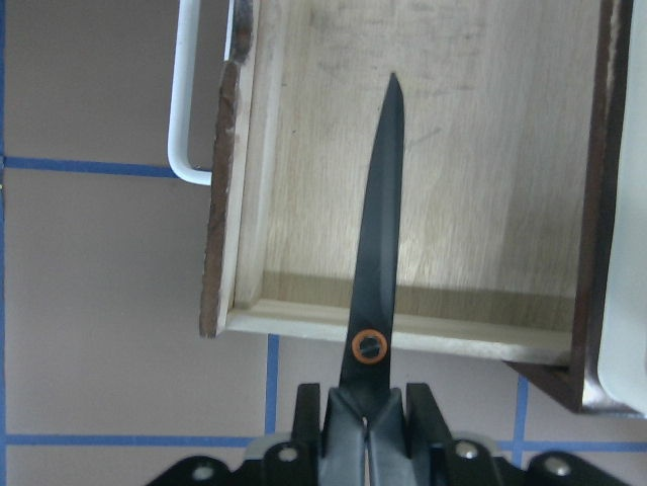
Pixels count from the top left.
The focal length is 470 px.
Where along the depth axis is pixel (86, 341), counting from the camera? Reply in plain English.
Approximately 0.416 metres.
Depth ordering question: pixel (381, 354) in front of pixel (288, 425) relative to the camera? Write 1 for yes and 0 for no.
1
What distance is pixel (185, 466) from the camera at? Reply in plain English.
Roughly 0.105 metres.
